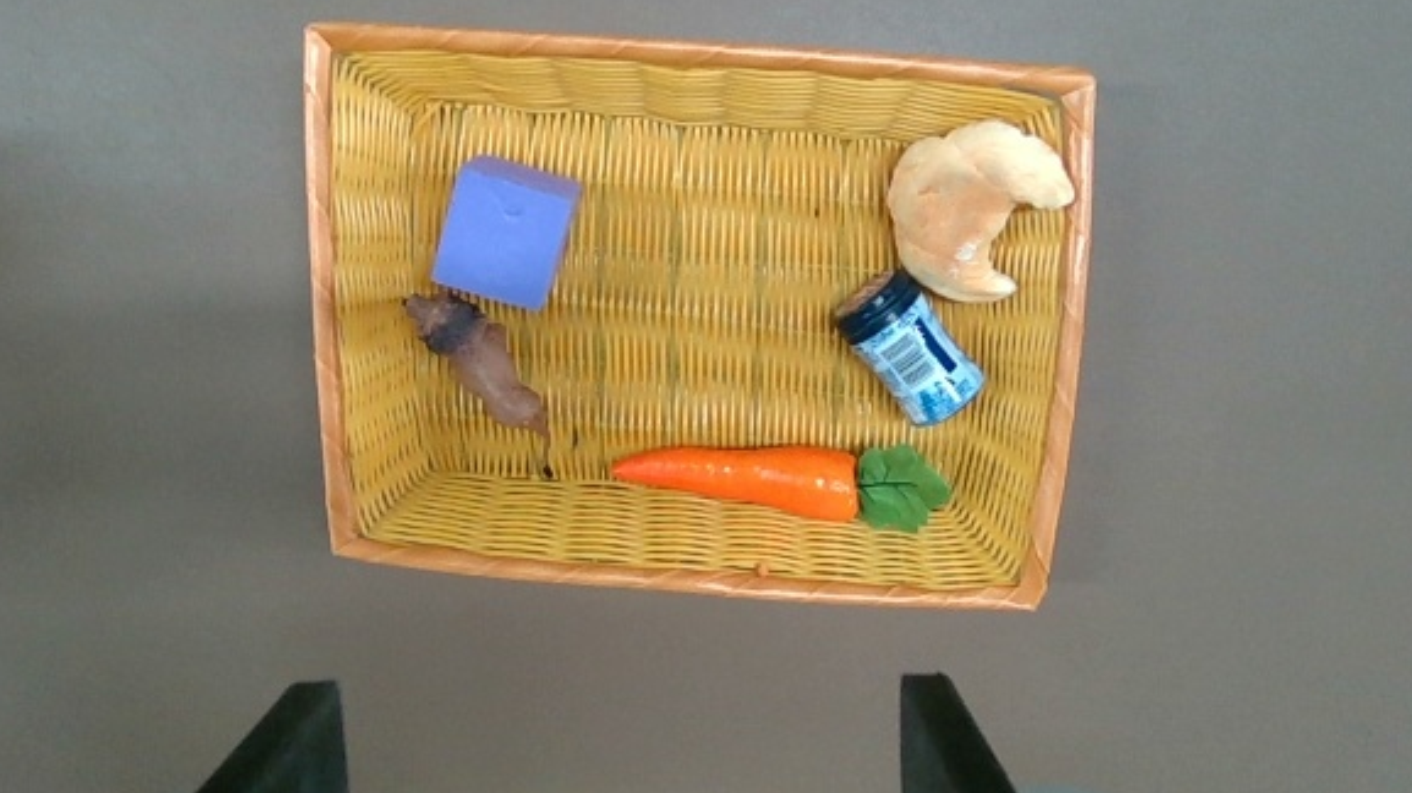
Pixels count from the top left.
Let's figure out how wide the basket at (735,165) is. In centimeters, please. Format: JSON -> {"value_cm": 39.4}
